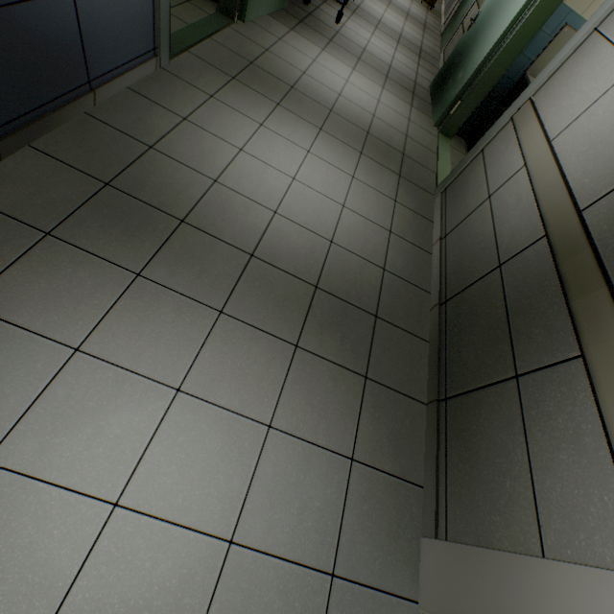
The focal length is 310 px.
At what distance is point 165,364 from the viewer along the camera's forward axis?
5.15 ft

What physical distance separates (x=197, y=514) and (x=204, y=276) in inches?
48.7

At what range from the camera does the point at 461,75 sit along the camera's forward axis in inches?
165

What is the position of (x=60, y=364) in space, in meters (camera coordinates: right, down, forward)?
(-1.12, 0.26, 1.40)

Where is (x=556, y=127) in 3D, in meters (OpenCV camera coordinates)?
(1.72, -1.24, 2.12)

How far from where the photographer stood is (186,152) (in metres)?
2.36

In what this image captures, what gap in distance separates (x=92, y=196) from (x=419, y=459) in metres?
2.55

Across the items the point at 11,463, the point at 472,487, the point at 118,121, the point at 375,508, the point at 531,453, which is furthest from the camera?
the point at 118,121

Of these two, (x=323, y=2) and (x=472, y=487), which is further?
(x=323, y=2)

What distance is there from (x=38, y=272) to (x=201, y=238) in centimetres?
86

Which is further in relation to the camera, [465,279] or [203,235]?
[465,279]

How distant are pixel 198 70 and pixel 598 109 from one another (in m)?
3.19

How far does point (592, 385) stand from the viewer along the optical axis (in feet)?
3.89

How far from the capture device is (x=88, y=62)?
2041 millimetres

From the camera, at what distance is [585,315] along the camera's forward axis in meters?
1.33

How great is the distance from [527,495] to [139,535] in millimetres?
1585

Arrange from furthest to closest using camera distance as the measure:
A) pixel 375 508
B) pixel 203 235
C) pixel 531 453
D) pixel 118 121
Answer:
1. pixel 118 121
2. pixel 203 235
3. pixel 375 508
4. pixel 531 453

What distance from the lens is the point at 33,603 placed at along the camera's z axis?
1045 mm

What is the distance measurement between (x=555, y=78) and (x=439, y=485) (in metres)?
3.09

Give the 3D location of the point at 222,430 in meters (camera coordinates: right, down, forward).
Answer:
(-0.42, 0.61, 1.52)

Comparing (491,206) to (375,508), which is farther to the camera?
(491,206)

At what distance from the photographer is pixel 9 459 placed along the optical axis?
1191 millimetres

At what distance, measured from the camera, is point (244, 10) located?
364 cm
